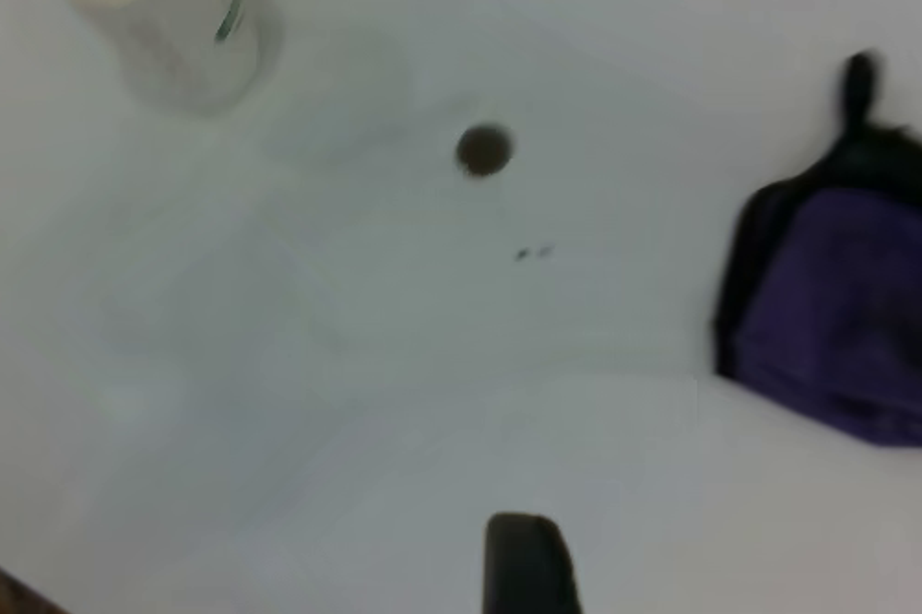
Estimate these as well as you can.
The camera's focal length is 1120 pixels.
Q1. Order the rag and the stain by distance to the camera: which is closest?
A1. the rag

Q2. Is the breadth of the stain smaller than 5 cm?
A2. yes

